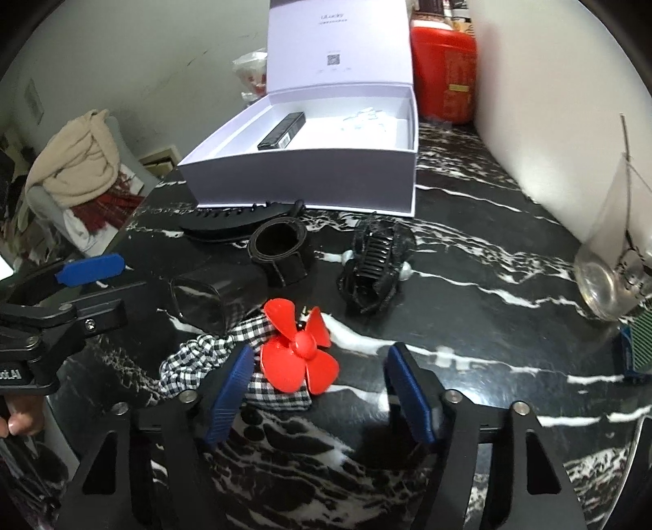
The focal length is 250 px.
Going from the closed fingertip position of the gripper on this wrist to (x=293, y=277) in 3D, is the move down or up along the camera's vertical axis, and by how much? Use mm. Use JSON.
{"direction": "up", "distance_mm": 37}

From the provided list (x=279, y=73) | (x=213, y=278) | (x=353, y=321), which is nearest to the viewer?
(x=213, y=278)

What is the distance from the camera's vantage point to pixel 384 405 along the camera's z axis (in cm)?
11.6

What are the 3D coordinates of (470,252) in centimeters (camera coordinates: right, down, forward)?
(10.8, -1.8, 15.9)

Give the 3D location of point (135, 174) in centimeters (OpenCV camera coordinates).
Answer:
(-68.0, -37.7, 67.0)

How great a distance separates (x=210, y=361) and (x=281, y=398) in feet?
0.157

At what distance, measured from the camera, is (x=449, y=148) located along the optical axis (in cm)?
24.3

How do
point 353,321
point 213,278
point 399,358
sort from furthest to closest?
point 353,321, point 213,278, point 399,358

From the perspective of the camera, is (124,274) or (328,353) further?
(124,274)

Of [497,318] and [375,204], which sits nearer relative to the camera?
[497,318]

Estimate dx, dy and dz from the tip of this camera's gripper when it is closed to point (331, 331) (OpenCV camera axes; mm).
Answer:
(4, -5, 16)

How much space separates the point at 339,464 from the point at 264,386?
0.057m

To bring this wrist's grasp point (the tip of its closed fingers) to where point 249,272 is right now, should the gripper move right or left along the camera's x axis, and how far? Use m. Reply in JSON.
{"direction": "left", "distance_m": 0.043}

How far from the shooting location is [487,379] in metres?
0.110

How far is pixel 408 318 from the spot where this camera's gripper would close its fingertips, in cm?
5.3

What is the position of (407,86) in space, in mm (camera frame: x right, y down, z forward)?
(116, -260, 251)

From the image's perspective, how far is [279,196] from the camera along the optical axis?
0.687ft

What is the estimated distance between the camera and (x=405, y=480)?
9.0cm

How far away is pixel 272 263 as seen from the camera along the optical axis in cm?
14.9

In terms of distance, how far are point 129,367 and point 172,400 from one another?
13.5 cm

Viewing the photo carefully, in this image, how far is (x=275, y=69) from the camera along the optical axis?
28.8 cm

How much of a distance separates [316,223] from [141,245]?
210 mm

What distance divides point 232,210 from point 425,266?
0.162m

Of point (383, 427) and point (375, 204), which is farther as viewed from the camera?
point (375, 204)

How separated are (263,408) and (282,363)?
0.123 ft

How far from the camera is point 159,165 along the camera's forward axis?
2.602 ft

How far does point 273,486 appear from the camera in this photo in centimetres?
9.7
